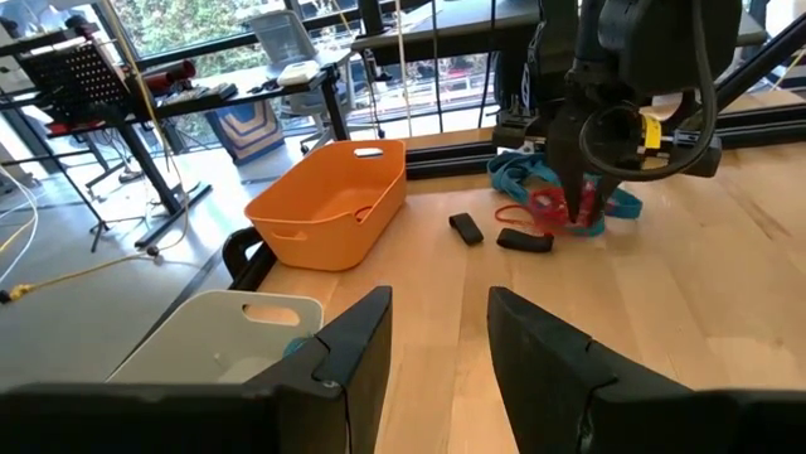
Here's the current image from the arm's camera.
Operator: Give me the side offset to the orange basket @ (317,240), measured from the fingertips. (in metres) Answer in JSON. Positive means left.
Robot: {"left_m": 0.106}
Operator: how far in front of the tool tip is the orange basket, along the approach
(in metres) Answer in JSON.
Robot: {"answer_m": 0.310}
